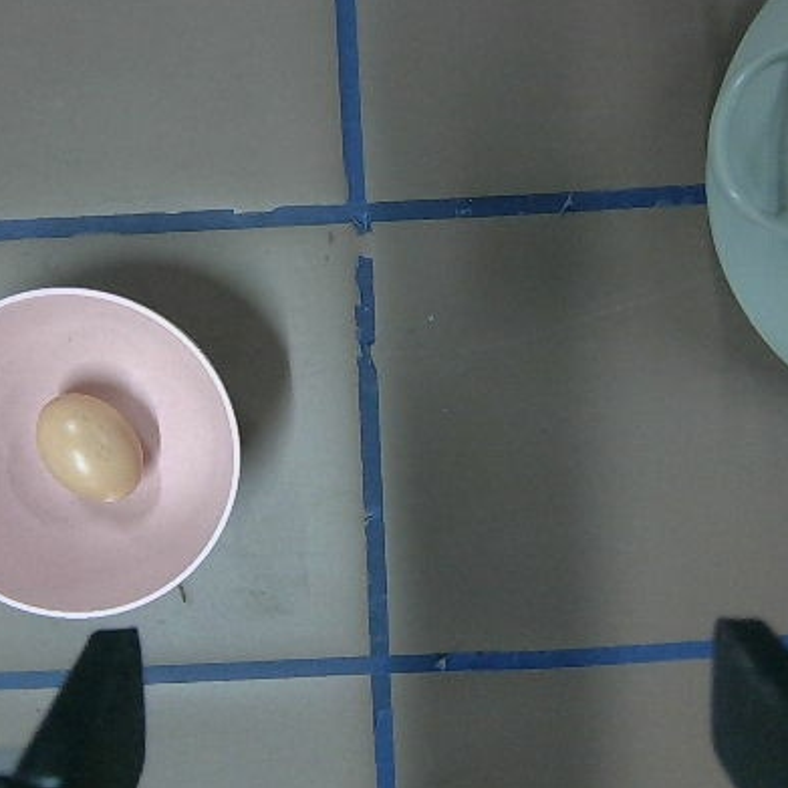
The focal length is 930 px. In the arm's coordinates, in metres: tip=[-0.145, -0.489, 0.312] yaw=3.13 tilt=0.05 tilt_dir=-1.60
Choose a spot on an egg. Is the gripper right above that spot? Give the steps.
Egg: at (89, 448)
Where the gripper would land: (377, 389)
Gap right in the picture ≈ -0.139 m
Gap up in the picture ≈ -0.020 m
Picture right, in the arm's axes = (cos(yaw), sin(yaw)) = (cos(3.13), sin(3.13)) = (-1.000, 0.012)
Picture up, in the arm's axes = (-sin(yaw), cos(yaw)) = (-0.012, -1.000)
Move = gap right × picture right + gap up × picture up = -0.139 × (-1.000, 0.012) + (-0.020) × (-0.012, -1.000) = (0.139, 0.018) m
Goal = tip + move = (-0.145, -0.489) + (0.139, 0.018) = (-0.006, -0.471) m
Length of the move = √(0.139² + 0.018²) = 0.140 m
Lined up (within 0.02 m)? 0.140 ≥ 0.02, so no
